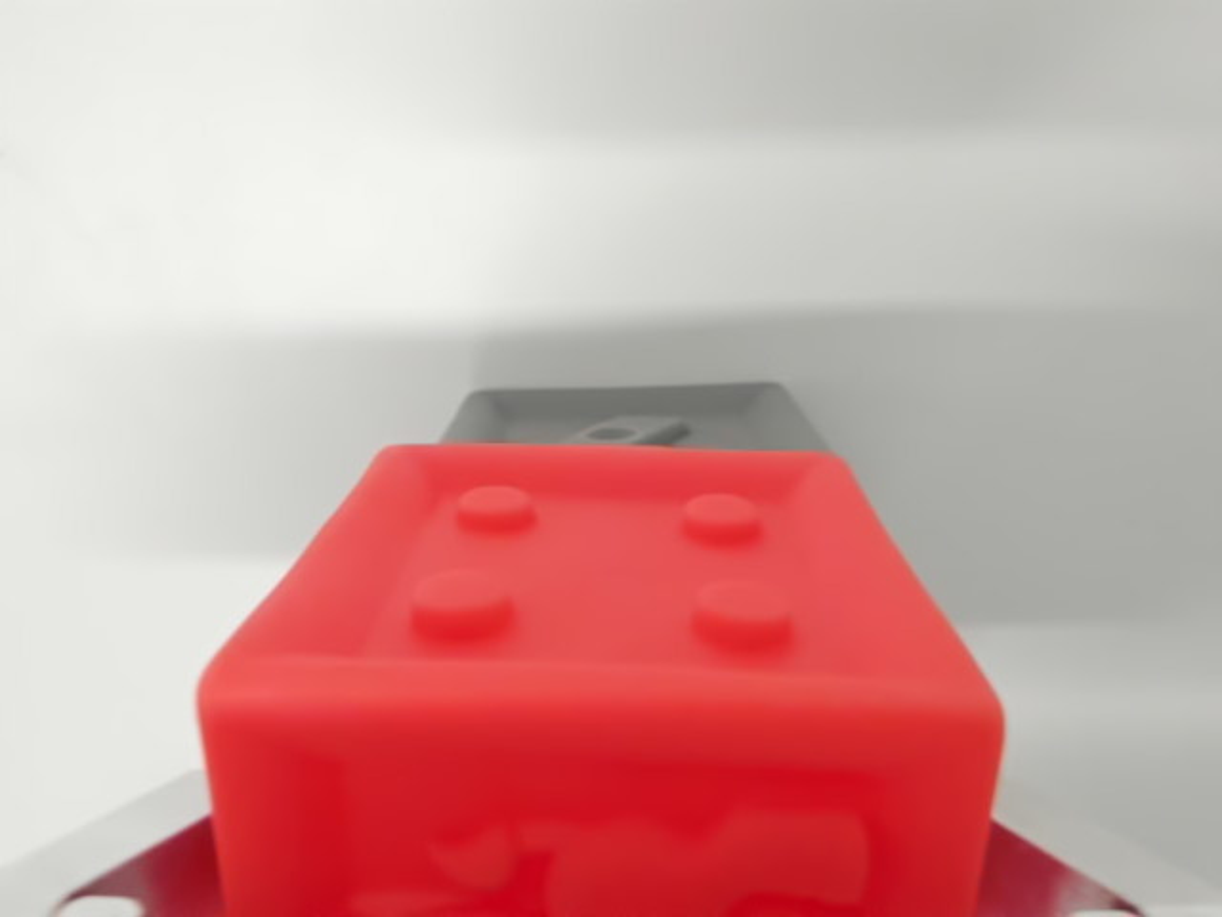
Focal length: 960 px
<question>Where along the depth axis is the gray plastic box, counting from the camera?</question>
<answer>Approximately 6.2 inches</answer>
